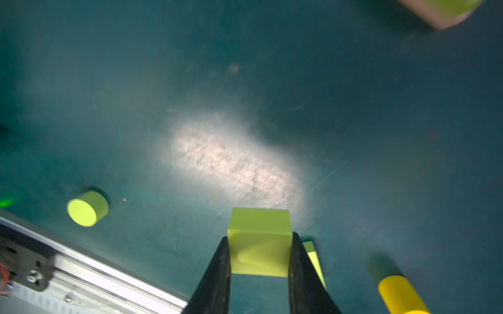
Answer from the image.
width (the cube @ (259, 232)): 28 mm
